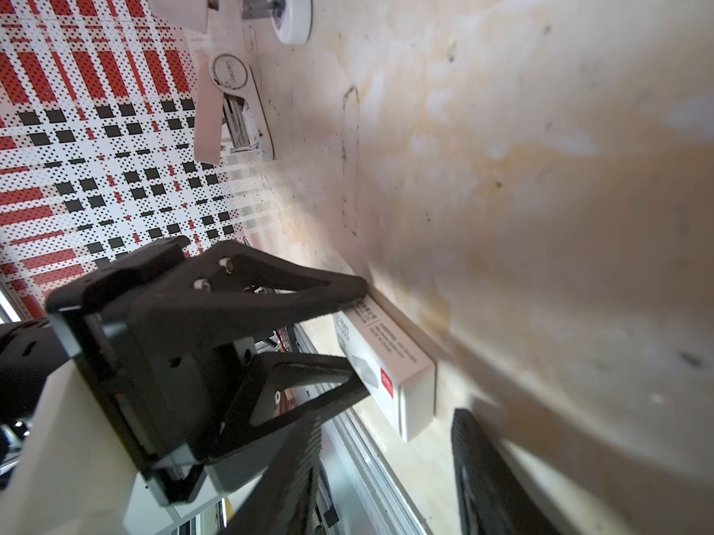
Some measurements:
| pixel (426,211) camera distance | 8.2 cm |
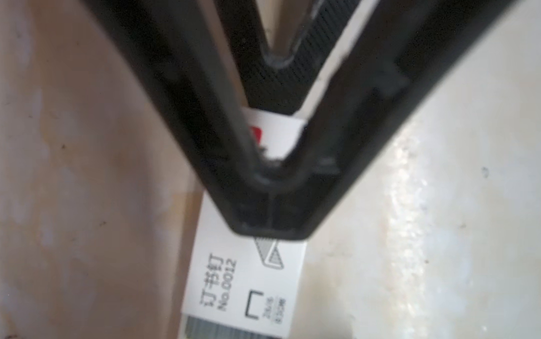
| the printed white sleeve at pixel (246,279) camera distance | 8.9 cm |
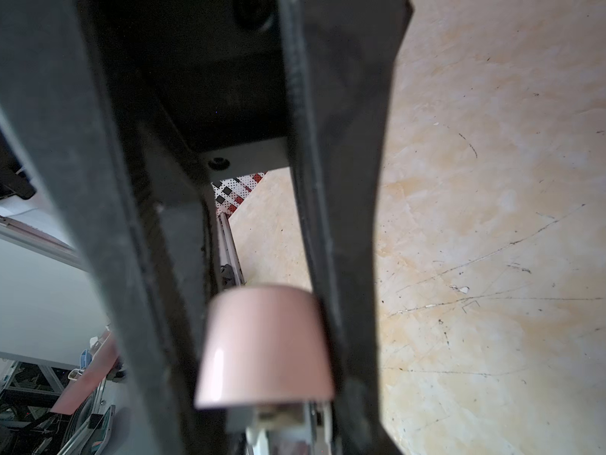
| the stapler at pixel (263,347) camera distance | 3.9 cm |
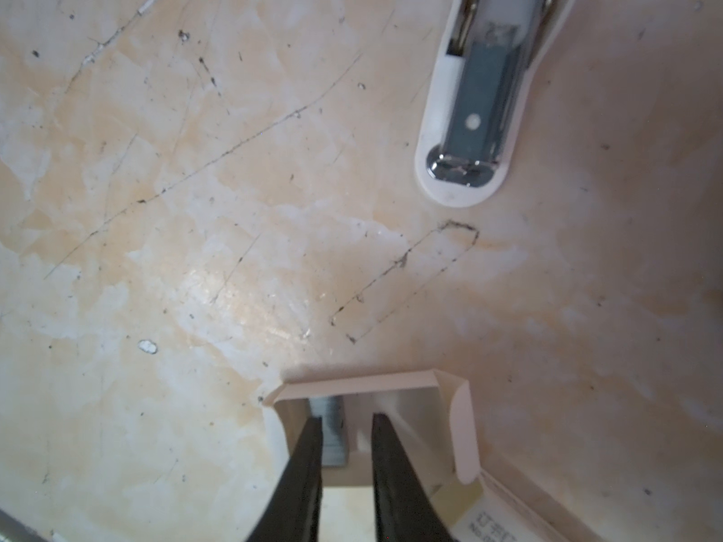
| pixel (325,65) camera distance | 9.8 cm |
